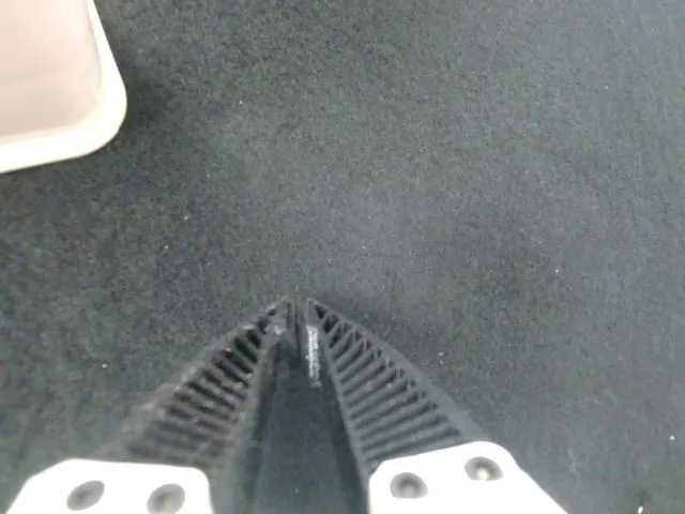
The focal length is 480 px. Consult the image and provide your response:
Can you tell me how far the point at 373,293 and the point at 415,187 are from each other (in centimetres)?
4.2

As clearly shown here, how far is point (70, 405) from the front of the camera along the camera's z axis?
123 millimetres

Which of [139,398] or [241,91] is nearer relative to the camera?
[139,398]

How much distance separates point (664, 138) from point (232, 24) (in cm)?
18.6

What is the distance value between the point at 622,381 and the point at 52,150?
19.9 centimetres

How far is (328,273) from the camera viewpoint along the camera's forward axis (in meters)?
0.15

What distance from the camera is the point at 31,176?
0.13 metres

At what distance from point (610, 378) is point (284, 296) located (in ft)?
0.39

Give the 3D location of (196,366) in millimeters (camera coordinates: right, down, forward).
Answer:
(-32, 23, 101)

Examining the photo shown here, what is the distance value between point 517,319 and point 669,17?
0.18 m

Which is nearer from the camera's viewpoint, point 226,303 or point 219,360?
point 219,360

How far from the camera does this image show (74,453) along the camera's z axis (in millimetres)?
121

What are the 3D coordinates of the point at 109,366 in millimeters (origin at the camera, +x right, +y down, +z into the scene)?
(-63, 29, 128)

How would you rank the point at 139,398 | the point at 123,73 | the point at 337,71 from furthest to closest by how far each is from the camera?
1. the point at 337,71
2. the point at 123,73
3. the point at 139,398

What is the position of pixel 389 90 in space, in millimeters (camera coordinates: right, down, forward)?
(14, -61, 177)

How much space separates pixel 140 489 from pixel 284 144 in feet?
0.37

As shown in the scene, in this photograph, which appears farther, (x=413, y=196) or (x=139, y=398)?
(x=413, y=196)

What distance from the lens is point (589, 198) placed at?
0.19 meters

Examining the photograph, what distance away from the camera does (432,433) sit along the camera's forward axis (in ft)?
0.29

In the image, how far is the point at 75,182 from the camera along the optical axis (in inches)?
5.41

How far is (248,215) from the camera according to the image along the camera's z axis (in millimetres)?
149

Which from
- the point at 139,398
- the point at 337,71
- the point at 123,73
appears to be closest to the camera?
the point at 139,398

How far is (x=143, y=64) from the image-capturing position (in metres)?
0.15
